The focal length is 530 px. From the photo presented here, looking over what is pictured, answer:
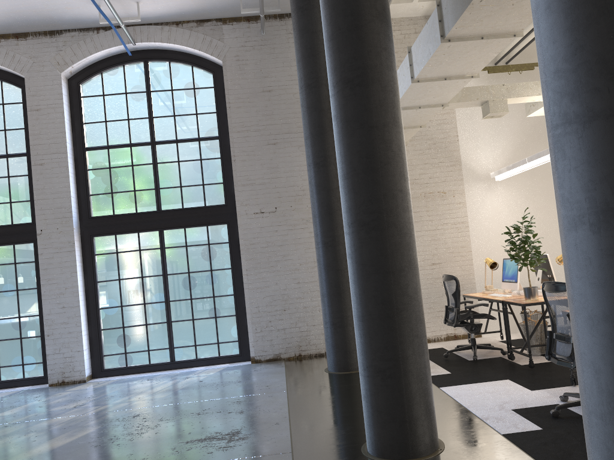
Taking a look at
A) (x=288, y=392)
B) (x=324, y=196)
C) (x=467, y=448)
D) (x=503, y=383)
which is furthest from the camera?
(x=324, y=196)

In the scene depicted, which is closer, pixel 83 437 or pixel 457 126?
pixel 83 437

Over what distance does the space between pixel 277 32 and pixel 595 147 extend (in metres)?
8.22

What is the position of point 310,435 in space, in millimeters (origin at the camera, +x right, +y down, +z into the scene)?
(33, 1651, 4454)

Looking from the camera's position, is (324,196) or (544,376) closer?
(544,376)

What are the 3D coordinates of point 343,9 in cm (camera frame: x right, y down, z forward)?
(26, -167, 388)

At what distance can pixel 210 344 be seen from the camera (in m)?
8.40

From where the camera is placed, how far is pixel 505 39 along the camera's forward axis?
412 centimetres

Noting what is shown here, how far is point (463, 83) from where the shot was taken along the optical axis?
512 cm

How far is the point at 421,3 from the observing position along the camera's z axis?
8148 millimetres

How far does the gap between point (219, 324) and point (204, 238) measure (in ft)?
4.57

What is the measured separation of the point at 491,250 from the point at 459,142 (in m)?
1.80

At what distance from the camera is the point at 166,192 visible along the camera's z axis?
8.51 metres

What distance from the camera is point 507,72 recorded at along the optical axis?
8601mm

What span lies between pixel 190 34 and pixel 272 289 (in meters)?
4.20

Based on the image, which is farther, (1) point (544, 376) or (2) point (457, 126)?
(2) point (457, 126)

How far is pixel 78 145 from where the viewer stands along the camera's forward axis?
8405mm

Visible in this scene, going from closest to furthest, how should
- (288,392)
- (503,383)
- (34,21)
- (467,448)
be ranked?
(467,448), (503,383), (288,392), (34,21)

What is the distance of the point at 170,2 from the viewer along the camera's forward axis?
774 cm

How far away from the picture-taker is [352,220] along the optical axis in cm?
388

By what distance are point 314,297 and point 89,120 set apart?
4577mm

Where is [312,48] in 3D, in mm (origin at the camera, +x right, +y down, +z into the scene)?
(67, -2498, 6984)

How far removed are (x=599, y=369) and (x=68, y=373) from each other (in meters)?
8.34
